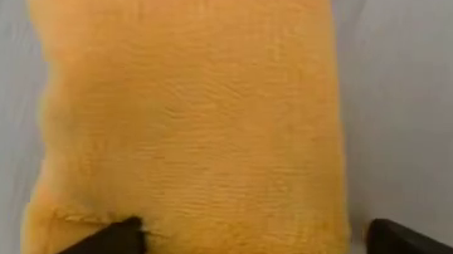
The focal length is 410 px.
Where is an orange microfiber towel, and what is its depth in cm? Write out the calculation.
Location: (190, 121)
Endpoints: (42, 166), (342, 166)
Size in pixels = 342 − 42 = 300 px
Actual size ≈ 7.9 cm
Depth = focal length × actual size / size in pixels = 410 × 7.9 / 300 = 10.8 cm
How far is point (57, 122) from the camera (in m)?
0.107
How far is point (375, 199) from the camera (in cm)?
10.5
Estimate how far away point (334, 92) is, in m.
0.101
